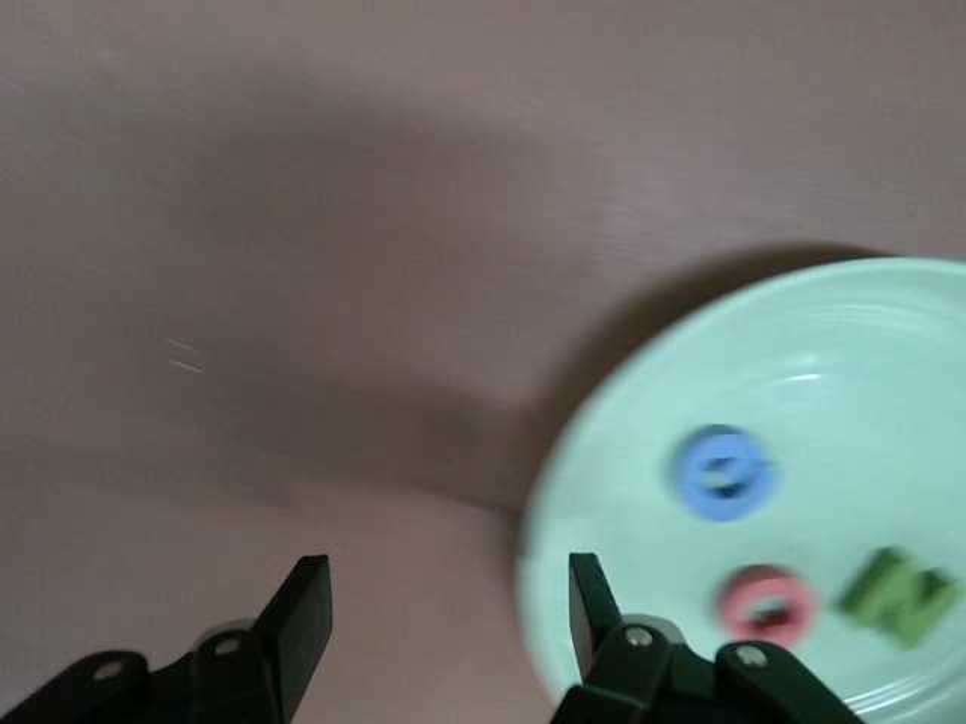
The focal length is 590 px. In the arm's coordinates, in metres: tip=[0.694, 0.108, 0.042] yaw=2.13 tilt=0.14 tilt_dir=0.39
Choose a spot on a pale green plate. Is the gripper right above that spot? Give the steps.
Pale green plate: at (847, 377)
Spot straight below the gripper: (457, 506)
Gap right in the image ≈ 0.125 m
Gap up in the image ≈ 0.048 m
Image right, in the arm's axes = (cos(yaw), sin(yaw)) = (cos(2.13), sin(2.13)) = (-0.531, 0.848)
Image up, in the arm's axes = (-sin(yaw), cos(yaw)) = (-0.848, -0.531)
Move = gap right × image right + gap up × image up = 0.125 × (-0.531, 0.848) + 0.048 × (-0.848, -0.531) = (-0.107, 0.081) m
Goal = tip + move = (0.694, 0.108) + (-0.107, 0.081) = (0.587, 0.189) m
Distance to move = √((-0.107)² + 0.081²) = 0.134 m
Lined up (within 0.02 m)? 0.134 ≥ 0.02, so no
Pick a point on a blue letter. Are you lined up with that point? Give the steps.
Blue letter: at (725, 474)
Spot straight below the gripper: (457, 506)
Gap right in the image ≈ 0.089 m
Gap up in the image ≈ 0.015 m
Image right, in the arm's axes = (cos(yaw), sin(yaw)) = (cos(2.13), sin(2.13)) = (-0.531, 0.848)
Image up, in the arm's axes = (-sin(yaw), cos(yaw)) = (-0.848, -0.531)
Move = gap right × image right + gap up × image up = 0.089 × (-0.531, 0.848) + 0.015 × (-0.848, -0.531) = (-0.060, 0.068) m
Goal = tip + move = (0.694, 0.108) + (-0.060, 0.068) = (0.634, 0.176) m
Distance to move = √((-0.060)² + 0.068²) = 0.091 m
Lined up (within 0.02 m)? 0.091 ≥ 0.02, so no
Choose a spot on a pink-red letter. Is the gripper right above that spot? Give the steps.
Pink-red letter: at (767, 604)
Spot straight below the gripper: (457, 506)
Gap right in the image ≈ 0.111 m
Gap up in the image ≈ -0.038 m
Image right, in the arm's axes = (cos(yaw), sin(yaw)) = (cos(2.13), sin(2.13)) = (-0.531, 0.848)
Image up, in the arm's axes = (-sin(yaw), cos(yaw)) = (-0.848, -0.531)
Move = gap right × image right + gap up × image up = 0.111 × (-0.531, 0.848) + (-0.038) × (-0.848, -0.531) = (-0.027, 0.114) m
Goal = tip + move = (0.694, 0.108) + (-0.027, 0.114) = (0.667, 0.222) m
Distance to move = √((-0.027)² + 0.114²) = 0.117 m
Lined up (within 0.02 m)? 0.117 ≥ 0.02, so no
